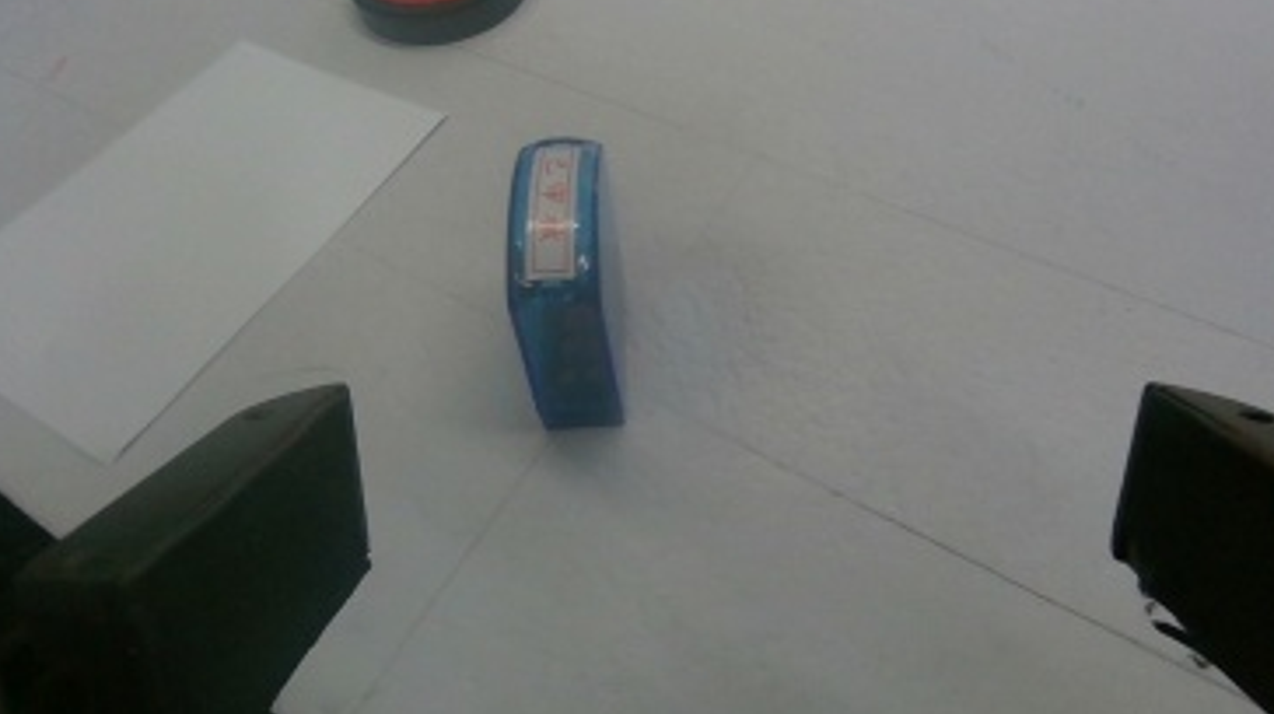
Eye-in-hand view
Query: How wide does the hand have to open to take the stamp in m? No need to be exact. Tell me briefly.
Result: In reality, the stamp is 0.02 m wide.
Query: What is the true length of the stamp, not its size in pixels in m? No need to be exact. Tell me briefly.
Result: Along its longest axis, the stamp measures 0.07 m.
